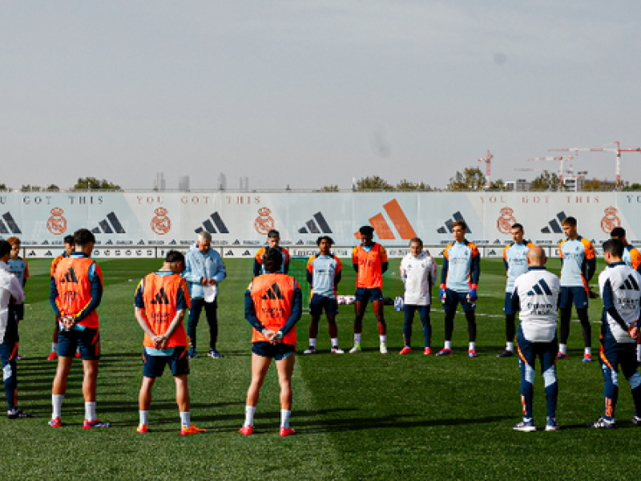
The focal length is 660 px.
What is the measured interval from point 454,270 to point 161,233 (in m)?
27.7

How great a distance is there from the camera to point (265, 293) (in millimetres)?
6660

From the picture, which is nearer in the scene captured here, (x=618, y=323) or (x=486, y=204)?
(x=618, y=323)

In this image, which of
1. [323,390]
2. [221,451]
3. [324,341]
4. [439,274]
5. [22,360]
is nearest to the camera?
[221,451]

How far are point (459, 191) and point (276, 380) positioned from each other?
29120 millimetres

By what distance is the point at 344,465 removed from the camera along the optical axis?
19.5 ft

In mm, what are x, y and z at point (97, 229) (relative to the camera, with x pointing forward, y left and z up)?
(36476, 12389, 600)

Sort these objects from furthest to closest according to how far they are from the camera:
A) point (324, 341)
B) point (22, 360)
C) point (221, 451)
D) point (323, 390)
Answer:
point (324, 341) → point (22, 360) → point (323, 390) → point (221, 451)

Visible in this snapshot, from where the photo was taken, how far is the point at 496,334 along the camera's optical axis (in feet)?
46.2

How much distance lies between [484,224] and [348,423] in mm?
31162

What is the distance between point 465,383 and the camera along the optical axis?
9.40 meters

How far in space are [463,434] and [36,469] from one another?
4143mm

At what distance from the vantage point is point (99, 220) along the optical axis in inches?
1437

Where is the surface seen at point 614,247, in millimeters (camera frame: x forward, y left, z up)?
(7146, -3196, -74)

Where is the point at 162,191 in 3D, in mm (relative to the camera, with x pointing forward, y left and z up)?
(37193, 8959, 2789)

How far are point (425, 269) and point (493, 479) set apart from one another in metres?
6.33

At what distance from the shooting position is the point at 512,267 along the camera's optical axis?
1141 cm

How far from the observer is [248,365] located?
35.6 feet

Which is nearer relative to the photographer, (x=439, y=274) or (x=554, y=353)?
(x=554, y=353)

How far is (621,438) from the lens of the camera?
6.71 metres

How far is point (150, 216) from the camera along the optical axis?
3685 centimetres

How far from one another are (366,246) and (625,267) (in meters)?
5.39

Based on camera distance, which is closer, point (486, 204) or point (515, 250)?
point (515, 250)
